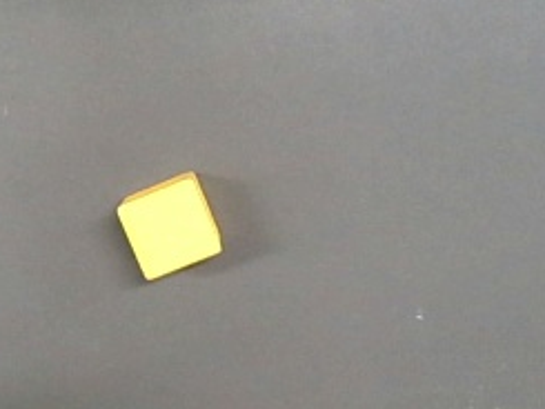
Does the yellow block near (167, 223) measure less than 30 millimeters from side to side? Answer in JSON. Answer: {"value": false}
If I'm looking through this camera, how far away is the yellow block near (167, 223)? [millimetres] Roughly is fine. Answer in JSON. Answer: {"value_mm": 531}
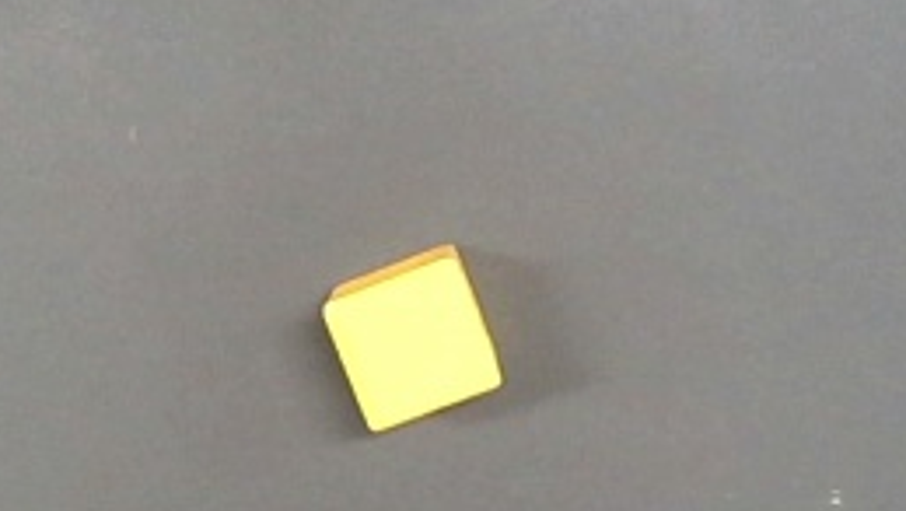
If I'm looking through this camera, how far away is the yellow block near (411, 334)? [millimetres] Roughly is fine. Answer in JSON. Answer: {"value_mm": 481}
